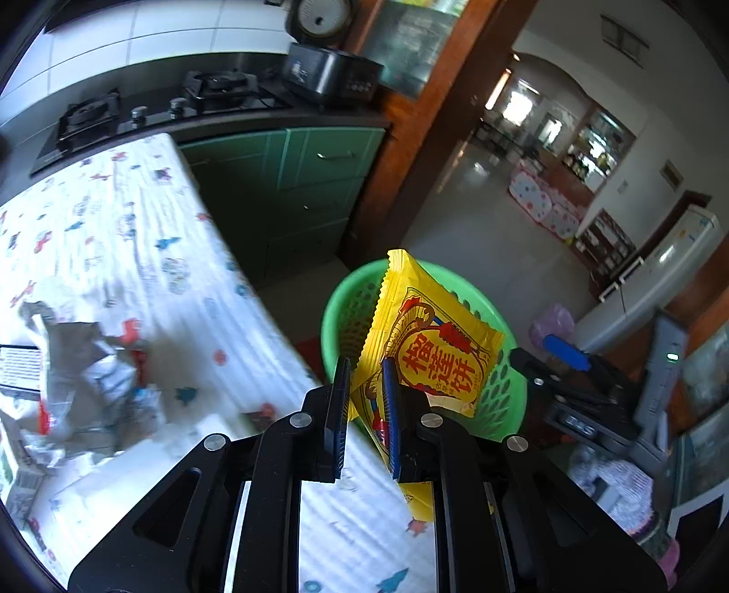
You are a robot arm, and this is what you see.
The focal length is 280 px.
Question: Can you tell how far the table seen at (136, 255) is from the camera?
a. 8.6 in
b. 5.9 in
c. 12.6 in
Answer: a. 8.6 in

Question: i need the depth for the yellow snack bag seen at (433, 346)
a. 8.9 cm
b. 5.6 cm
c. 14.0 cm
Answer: c. 14.0 cm

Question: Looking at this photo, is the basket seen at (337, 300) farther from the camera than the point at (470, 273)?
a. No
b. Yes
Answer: a. No

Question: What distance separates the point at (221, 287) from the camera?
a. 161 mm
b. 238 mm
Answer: b. 238 mm

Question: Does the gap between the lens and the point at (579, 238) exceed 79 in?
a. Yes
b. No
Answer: a. Yes

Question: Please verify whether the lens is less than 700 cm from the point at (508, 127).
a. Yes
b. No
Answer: a. Yes

